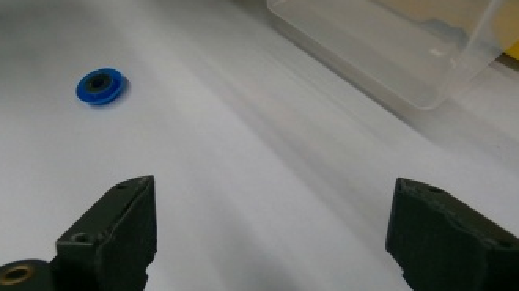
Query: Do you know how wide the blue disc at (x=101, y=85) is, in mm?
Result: 27 millimetres.
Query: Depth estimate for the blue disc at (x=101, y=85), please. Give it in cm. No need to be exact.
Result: 21 centimetres.
